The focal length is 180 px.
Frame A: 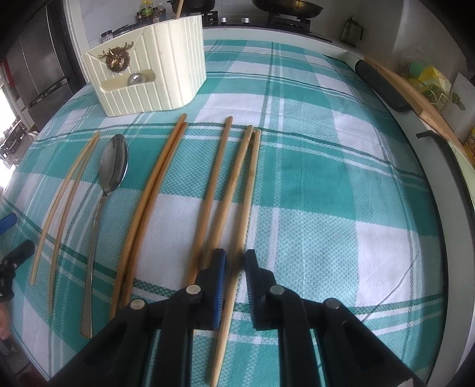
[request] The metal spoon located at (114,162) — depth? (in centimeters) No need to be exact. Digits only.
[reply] 15
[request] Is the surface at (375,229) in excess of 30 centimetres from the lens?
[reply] No.
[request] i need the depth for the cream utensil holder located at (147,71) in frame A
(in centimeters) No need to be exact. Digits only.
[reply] 16
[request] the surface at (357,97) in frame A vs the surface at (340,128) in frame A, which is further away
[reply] surface at (357,97) in frame A
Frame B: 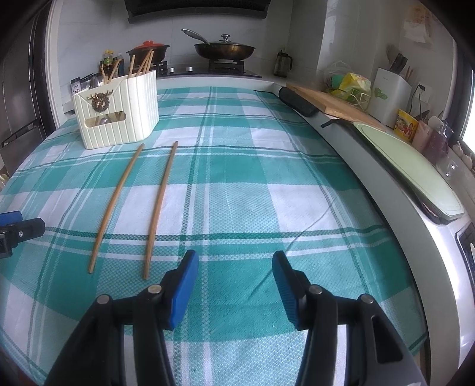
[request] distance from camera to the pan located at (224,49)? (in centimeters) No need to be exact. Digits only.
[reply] 62
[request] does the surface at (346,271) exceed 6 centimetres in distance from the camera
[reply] Yes.
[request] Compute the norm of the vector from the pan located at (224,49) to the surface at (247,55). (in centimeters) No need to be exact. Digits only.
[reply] 14
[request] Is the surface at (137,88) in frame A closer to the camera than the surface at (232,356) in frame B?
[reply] No.
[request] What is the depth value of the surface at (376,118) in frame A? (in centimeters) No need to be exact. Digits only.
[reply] 23
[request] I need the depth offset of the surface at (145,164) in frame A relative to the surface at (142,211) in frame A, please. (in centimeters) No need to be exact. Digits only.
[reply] 3
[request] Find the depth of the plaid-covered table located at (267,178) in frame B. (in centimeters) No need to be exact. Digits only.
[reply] 24
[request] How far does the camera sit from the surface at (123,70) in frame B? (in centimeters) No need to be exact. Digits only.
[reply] 82
